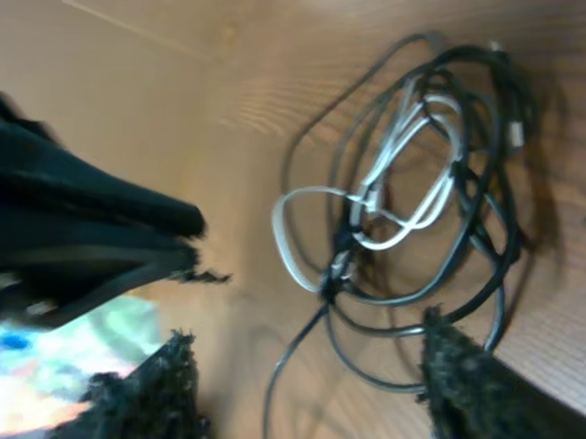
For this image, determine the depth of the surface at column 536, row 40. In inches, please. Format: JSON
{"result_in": 8.3}
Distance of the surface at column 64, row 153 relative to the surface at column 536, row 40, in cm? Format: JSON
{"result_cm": 23.6}
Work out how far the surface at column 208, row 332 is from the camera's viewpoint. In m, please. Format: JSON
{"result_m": 0.560}
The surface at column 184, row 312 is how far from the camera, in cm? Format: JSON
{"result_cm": 68.1}
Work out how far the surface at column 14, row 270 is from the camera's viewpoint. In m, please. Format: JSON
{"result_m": 0.131}
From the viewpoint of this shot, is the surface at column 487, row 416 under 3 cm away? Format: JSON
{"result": false}
